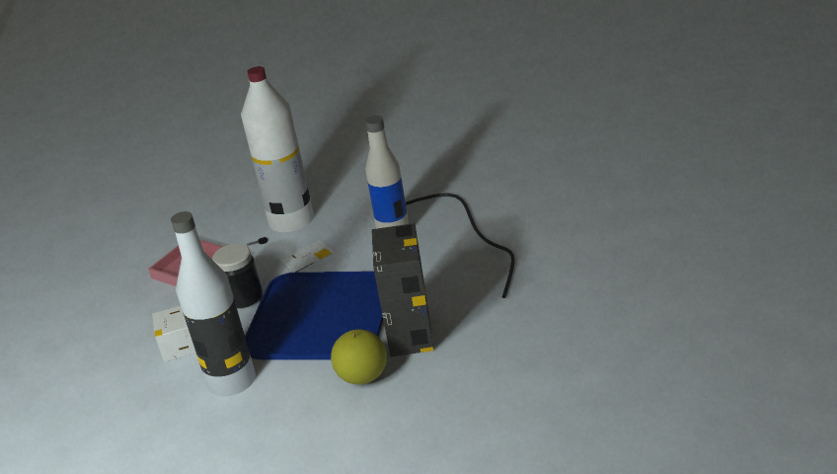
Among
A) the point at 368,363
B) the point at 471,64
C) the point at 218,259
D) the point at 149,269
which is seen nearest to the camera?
the point at 368,363

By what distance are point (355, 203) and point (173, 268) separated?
0.362 meters

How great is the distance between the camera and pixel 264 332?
1666mm

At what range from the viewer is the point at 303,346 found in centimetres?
162.4

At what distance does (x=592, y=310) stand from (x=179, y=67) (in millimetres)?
1457

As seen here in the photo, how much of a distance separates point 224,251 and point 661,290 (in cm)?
71.9

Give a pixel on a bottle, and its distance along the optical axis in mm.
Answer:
(275,155), 1822 mm

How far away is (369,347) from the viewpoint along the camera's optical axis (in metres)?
1.498

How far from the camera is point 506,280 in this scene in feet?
5.556

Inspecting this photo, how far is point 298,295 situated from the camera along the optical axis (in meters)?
1.737

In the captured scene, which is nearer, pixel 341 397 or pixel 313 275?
pixel 341 397

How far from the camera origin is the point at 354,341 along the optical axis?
1502 mm

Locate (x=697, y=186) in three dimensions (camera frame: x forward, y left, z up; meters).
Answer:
(1.863, -0.508, 0.093)

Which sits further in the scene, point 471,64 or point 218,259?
point 471,64

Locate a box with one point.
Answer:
(172, 334)

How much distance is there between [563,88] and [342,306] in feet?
2.750

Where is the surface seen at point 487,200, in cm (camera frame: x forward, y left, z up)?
(191.3, -12.8, 6.7)

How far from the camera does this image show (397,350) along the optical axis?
5.158 feet

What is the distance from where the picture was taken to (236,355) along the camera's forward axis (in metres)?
1.523
